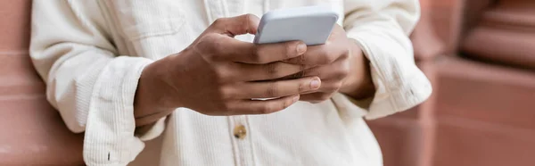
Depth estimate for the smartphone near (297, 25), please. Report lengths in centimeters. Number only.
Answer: 110.9
